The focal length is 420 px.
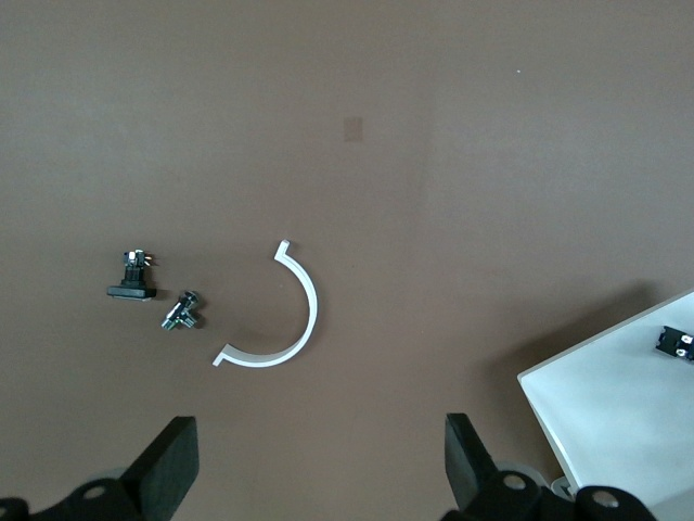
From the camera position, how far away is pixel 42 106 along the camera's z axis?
537 millimetres

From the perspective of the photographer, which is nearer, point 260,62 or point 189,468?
point 189,468

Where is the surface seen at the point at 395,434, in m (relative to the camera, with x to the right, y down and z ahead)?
(0.064, 0.241, 0.597)

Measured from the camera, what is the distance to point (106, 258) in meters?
0.57

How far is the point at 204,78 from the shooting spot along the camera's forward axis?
1.724 ft

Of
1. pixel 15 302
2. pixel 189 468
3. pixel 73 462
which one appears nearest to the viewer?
pixel 189 468

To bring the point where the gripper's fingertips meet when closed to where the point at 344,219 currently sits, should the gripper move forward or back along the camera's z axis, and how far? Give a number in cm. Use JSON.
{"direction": "forward", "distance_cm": 38.6}

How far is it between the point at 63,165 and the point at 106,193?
0.07 meters

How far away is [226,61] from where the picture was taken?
1.711 ft

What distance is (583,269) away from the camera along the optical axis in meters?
0.55

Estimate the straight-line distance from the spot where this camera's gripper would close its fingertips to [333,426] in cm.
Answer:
46.4

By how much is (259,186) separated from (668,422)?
1.923 feet

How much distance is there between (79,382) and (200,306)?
0.21m

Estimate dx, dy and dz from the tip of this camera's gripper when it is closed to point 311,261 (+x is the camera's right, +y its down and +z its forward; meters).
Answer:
(-0.041, -0.068, 0.396)

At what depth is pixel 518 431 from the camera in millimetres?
590

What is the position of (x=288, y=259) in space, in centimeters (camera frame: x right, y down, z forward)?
(-8.1, -0.7, 55.2)

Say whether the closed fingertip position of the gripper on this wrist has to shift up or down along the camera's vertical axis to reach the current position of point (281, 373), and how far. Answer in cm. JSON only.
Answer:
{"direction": "down", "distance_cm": 8.9}

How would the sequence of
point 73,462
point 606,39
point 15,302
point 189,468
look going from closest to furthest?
point 189,468, point 606,39, point 15,302, point 73,462

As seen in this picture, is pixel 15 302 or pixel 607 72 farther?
pixel 15 302

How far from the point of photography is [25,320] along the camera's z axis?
0.58 metres

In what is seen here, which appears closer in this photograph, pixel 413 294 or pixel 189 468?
pixel 189 468

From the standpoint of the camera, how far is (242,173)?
54.4cm

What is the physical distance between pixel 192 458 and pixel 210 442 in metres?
0.52

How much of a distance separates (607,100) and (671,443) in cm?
42.9

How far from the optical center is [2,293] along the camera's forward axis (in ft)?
1.90

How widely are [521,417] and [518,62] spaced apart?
470mm

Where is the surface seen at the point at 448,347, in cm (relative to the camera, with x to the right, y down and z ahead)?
(13.4, 11.3, 57.4)
